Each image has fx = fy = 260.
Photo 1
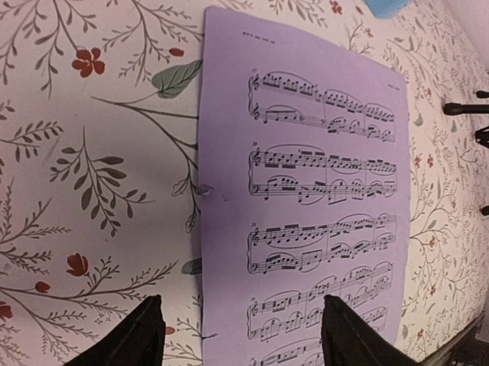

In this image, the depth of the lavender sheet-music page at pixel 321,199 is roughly 17.1 centimeters.
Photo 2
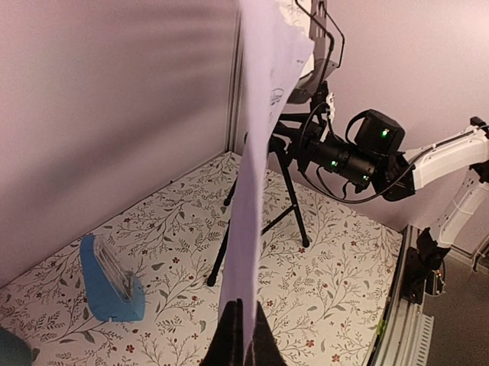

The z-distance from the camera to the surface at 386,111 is 65.3 centimeters.
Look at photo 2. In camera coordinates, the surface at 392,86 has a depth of 61.2 centimeters.
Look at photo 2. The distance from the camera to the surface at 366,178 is 39.4 centimeters.
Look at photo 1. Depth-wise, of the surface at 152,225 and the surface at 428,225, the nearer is the surface at 152,225.
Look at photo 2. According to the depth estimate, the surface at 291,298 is 52.4 centimeters from the camera.
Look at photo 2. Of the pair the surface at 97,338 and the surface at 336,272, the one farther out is the surface at 336,272.
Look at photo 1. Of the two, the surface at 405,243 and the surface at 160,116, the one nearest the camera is the surface at 160,116.
